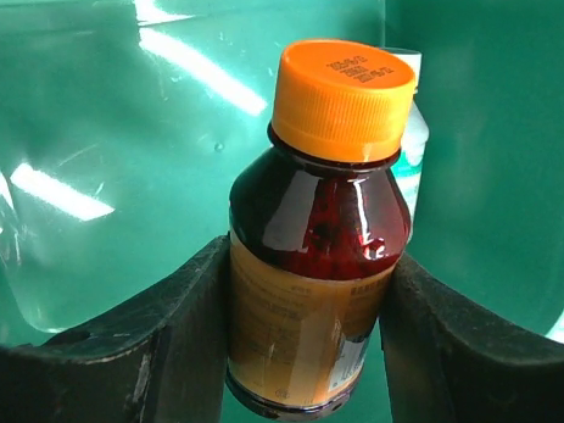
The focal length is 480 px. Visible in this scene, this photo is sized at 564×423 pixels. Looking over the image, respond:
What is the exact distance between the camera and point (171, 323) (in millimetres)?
84

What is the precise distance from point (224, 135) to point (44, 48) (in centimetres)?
8.2

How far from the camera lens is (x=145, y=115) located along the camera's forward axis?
0.678 ft

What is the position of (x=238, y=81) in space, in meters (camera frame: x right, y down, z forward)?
(-0.020, -0.060, 0.220)

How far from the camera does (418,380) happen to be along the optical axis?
3.47 inches

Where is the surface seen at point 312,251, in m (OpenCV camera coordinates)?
(0.006, 0.008, 0.097)

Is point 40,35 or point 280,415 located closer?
point 280,415

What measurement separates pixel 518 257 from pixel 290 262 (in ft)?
0.513

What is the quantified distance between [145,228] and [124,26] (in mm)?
90

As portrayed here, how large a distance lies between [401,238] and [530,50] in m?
0.123

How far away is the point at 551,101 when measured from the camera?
177 millimetres

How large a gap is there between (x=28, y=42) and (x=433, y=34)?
171mm

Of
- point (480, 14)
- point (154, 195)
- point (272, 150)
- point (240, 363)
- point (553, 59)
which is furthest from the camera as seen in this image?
point (154, 195)

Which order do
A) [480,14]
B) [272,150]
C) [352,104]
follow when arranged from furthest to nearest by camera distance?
[480,14]
[272,150]
[352,104]

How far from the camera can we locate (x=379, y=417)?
0.176 metres

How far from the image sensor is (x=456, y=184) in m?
0.234

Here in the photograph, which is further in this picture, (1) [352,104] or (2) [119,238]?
(2) [119,238]

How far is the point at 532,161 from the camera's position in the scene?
0.193m

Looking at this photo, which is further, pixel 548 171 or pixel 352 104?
pixel 548 171

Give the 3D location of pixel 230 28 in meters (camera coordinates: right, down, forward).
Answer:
(-0.022, -0.080, 0.208)

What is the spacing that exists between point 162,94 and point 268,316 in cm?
13.1

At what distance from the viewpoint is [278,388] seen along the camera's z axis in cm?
12.1

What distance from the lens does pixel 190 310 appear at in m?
0.094
